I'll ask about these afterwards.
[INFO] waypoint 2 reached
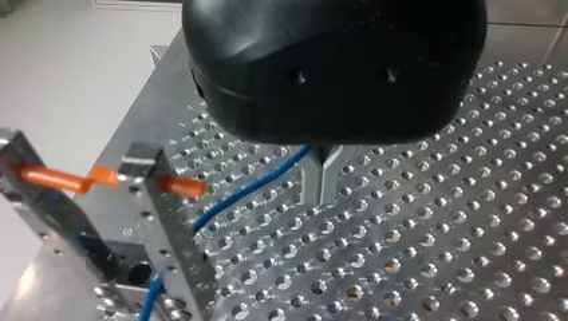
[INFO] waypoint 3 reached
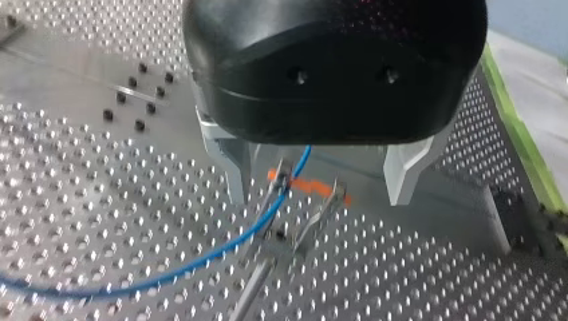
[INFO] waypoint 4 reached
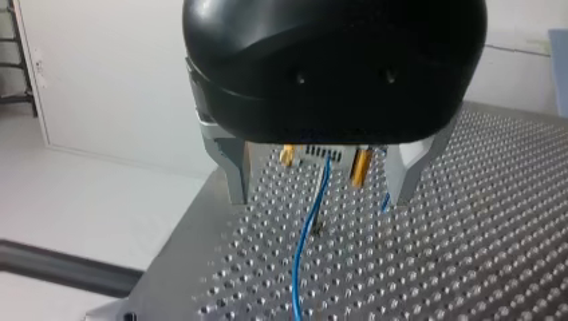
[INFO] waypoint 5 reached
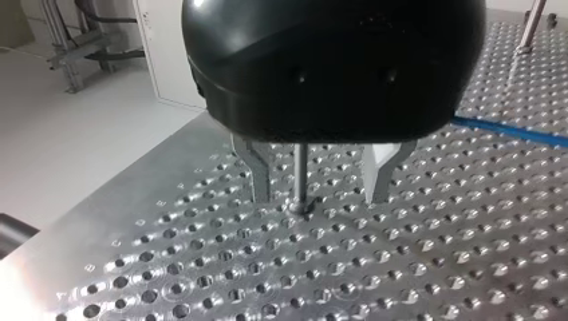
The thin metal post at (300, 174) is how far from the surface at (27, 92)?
211.5 cm
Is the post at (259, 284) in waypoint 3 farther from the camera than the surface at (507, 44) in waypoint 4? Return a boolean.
false
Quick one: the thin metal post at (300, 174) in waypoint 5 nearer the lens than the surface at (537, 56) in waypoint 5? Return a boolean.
true
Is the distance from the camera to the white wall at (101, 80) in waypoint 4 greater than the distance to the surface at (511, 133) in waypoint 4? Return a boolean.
true
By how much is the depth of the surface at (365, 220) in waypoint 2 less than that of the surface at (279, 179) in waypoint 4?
24.6 cm
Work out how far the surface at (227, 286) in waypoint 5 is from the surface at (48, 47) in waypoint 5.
265.4 cm
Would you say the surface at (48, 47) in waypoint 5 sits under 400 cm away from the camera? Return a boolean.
true
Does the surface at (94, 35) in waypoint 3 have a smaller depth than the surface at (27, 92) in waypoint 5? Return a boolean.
true
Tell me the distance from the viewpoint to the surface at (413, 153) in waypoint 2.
29.3 cm
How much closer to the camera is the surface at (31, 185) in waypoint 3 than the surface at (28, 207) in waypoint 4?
111.9 cm
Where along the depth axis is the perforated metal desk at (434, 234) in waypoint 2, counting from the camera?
24.8 cm
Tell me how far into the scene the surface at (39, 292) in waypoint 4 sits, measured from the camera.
115.3 cm
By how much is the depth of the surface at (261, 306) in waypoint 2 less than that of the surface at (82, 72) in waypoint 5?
180.4 cm
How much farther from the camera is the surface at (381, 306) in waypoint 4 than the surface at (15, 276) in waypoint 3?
8.1 cm
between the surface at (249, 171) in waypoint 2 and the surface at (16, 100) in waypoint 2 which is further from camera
the surface at (16, 100) in waypoint 2
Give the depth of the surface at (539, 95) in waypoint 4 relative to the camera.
125.5 cm
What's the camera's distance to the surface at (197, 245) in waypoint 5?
24.4 cm
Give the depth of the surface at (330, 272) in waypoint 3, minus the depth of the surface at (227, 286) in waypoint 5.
13.7 cm
